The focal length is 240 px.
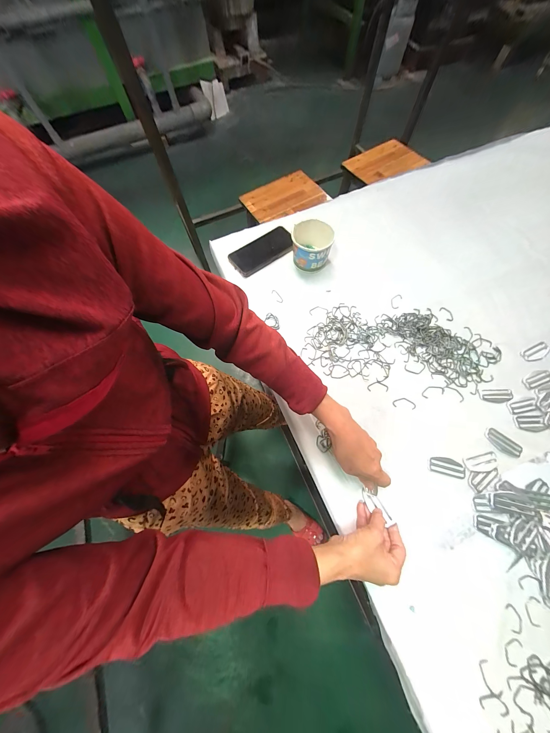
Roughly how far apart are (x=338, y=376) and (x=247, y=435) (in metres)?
0.83

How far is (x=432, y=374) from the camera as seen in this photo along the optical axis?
462 millimetres

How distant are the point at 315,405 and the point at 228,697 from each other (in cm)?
129.8

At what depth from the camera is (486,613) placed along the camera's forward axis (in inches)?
12.90

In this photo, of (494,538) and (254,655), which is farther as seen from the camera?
(254,655)

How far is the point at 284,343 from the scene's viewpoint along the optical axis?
13.62 inches

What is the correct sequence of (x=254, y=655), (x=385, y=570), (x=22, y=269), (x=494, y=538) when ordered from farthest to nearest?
(x=254, y=655), (x=494, y=538), (x=385, y=570), (x=22, y=269)

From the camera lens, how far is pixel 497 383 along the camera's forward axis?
1.481 feet

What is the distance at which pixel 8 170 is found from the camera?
0.12 meters

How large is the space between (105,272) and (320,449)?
38.8cm

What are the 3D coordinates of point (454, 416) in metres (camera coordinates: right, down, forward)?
(0.328, 0.092, 0.432)

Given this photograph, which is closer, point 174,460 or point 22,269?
point 22,269

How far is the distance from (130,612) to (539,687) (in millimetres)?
515

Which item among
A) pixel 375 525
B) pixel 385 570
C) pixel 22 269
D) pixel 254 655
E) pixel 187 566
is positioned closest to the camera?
pixel 22 269

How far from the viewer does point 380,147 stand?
38.35 inches

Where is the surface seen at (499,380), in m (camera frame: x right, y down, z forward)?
(0.431, 0.027, 0.453)

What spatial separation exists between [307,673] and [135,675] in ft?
2.13

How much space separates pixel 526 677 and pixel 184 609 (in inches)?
17.86

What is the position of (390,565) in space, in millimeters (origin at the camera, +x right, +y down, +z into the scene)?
(147, 254, 301)

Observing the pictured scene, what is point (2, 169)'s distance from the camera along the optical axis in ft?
0.41

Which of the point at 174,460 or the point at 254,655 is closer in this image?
the point at 174,460

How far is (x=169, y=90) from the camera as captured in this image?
1665 mm

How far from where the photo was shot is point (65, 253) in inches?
5.51
